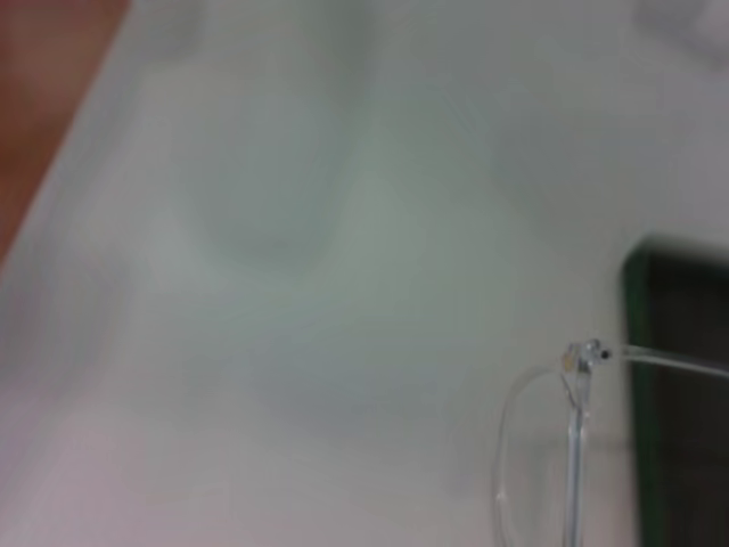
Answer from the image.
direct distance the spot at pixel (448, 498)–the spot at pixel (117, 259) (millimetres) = 157
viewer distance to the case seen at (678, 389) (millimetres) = 295
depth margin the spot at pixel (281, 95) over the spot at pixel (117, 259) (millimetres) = 55
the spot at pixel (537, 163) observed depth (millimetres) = 342
